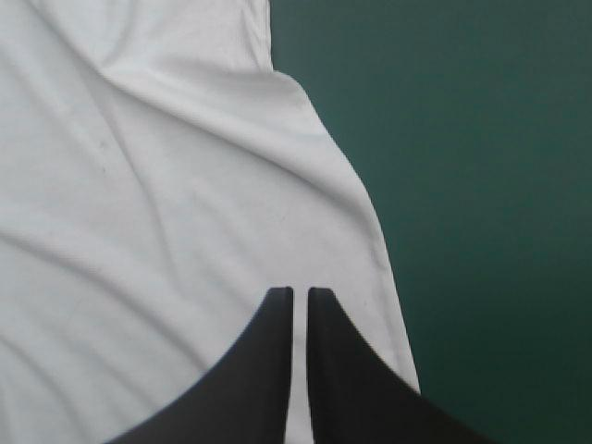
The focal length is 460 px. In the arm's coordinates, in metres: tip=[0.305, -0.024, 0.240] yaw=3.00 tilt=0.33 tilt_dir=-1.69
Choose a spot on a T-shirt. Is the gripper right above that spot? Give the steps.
T-shirt: at (138, 203)
Where the gripper would land: (298, 245)
Error right in the picture ≈ -0.097 m
Error up in the picture ≈ 0.024 m
Picture right, in the arm's axes = (cos(yaw), sin(yaw)) = (cos(3.00), sin(3.00)) = (-0.990, 0.141)
Picture up, in the arm's axes = (-sin(yaw), cos(yaw)) = (-0.141, -0.990)
Move = error right × picture right + error up × picture up = -0.097 × (-0.990, 0.141) + 0.024 × (-0.141, -0.990) = (0.093, -0.037) m
New position = tip + move = (0.305, -0.024) + (0.093, -0.037) = (0.398, -0.061) m
Length of the move = √(0.093² + (-0.037)²) = 0.100 m
Lined up (within 0.02 m)? 0.100 ≥ 0.02, so no
